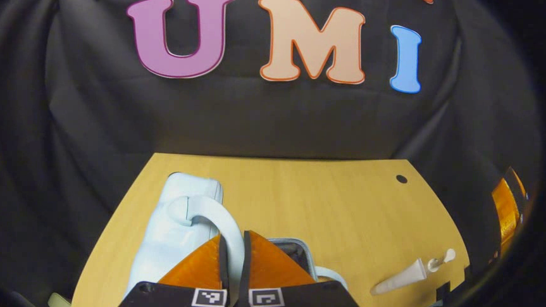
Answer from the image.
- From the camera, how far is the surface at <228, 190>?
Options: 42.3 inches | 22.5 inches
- 22.5 inches
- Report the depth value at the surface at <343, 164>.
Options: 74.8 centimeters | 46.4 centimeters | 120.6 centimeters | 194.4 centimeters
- 74.8 centimeters
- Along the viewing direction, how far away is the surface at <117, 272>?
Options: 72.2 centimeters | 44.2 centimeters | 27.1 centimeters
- 27.1 centimeters
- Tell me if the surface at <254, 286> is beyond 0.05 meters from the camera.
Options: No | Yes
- Yes
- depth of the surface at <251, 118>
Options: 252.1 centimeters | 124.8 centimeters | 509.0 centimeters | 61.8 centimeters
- 61.8 centimeters
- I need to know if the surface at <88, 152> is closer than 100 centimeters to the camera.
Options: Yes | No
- Yes
